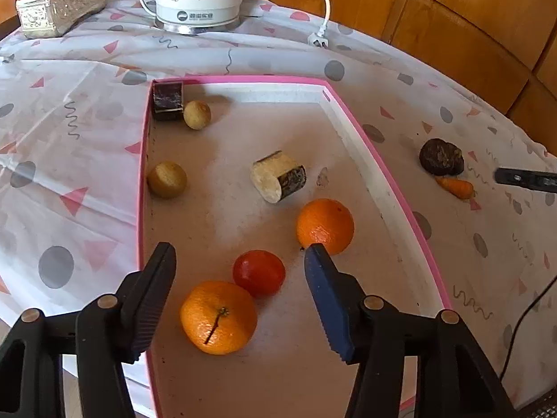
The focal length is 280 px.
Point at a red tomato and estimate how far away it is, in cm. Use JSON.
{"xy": [258, 273], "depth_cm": 14.6}
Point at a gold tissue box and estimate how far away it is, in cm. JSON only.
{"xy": [60, 2], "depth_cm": 34.4}
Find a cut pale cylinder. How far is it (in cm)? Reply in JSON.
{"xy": [278, 175], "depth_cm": 18.1}
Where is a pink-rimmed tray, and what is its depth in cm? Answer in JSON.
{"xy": [361, 206], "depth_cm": 21.1}
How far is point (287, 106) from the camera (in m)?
0.282
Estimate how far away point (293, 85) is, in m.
0.275
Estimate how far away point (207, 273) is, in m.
0.164
